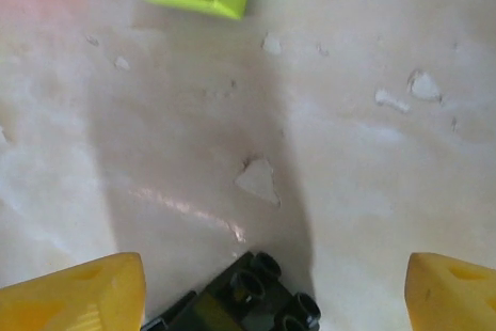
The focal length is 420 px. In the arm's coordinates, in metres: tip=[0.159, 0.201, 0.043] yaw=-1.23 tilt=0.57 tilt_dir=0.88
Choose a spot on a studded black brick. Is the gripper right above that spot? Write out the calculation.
Studded black brick: at (241, 319)
Spot straight below the gripper: (311, 235)
Gap right in the picture ≈ -0.011 m
Gap up in the picture ≈ -0.015 m
Picture right, in the arm's axes = (cos(yaw), sin(yaw)) = (cos(-1.23), sin(-1.23)) = (0.334, -0.942)
Picture up, in the arm's axes = (-sin(yaw), cos(yaw)) = (0.942, 0.334)
Move = gap right × picture right + gap up × picture up = -0.011 × (0.334, -0.942) + (-0.015) × (0.942, 0.334) = (-0.018, 0.005) m
New position = tip + move = (0.159, 0.201) + (-0.018, 0.005) = (0.141, 0.206) m
Distance to move = √((-0.018)² + 0.005²) = 0.019 m
Lined up (within 0.02 m)? 0.019 < 0.02, so yes
